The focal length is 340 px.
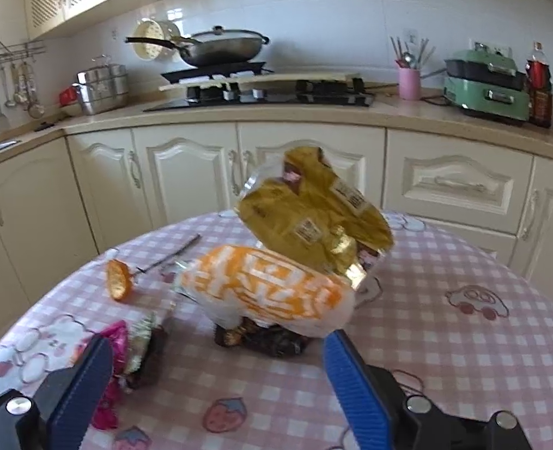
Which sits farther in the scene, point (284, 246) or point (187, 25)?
point (187, 25)

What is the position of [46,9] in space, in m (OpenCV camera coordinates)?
(-1.116, -1.178, 1.175)

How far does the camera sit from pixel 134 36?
1408mm

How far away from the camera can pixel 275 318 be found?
8.83 inches

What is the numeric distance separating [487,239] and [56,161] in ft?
4.985

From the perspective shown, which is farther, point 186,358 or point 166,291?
point 166,291

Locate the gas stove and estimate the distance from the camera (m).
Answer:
[257,94], 0.939 m

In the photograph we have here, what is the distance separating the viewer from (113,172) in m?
1.149

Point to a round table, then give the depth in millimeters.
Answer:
(458, 375), 209 millimeters

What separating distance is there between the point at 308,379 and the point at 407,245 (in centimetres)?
21.6

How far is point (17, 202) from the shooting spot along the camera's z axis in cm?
97.8

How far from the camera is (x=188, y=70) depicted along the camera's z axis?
1.049 m

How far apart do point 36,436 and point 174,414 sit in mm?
159

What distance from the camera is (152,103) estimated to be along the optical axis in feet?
4.478

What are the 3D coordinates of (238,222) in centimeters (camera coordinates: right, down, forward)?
(-4.8, -0.3, 43.2)

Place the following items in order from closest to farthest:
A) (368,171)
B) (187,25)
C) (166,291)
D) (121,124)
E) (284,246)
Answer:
(284,246)
(166,291)
(368,171)
(121,124)
(187,25)

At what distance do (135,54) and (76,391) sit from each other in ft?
6.002

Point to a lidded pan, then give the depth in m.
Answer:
(222,47), 1.030 m

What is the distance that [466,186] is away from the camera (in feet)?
2.433

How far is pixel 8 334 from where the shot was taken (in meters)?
0.245
